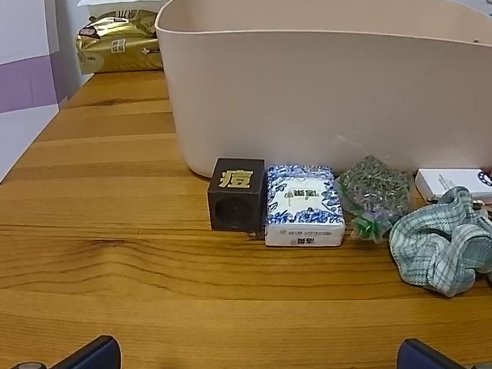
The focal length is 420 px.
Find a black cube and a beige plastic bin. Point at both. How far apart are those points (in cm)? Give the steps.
Black cube: at (237, 202), depth ≈ 26.3 cm
Beige plastic bin: at (351, 91), depth ≈ 25.9 cm
Difference across the image ≈ 10.3 cm
Depth difference = 26.3 - 25.9 = 0.4 cm
Total distance = √(difference across the image² + depth difference²) = √(10.3² + 0.4²) = 10.3 cm
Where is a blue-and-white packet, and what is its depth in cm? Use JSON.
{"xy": [304, 213], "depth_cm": 25.6}
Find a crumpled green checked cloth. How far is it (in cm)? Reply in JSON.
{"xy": [458, 247], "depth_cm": 20.9}
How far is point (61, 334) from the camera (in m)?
0.22
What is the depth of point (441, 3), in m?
0.38
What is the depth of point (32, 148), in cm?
37.8
